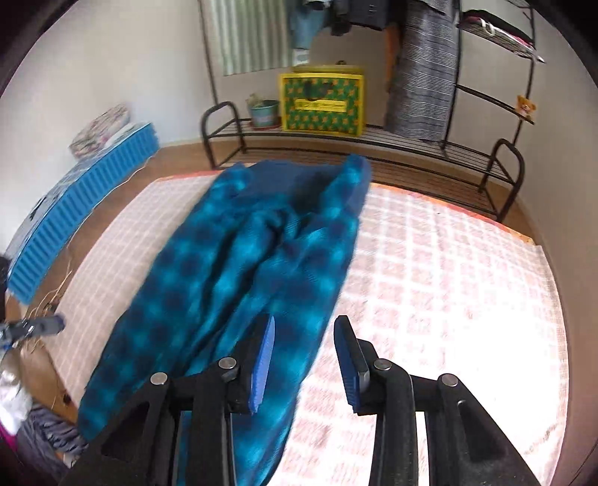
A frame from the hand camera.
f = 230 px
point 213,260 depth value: 31.0 cm
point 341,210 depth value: 34.9 cm
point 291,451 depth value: 18.7 cm
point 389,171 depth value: 102.9 cm
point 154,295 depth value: 28.3 cm
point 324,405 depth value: 22.0 cm
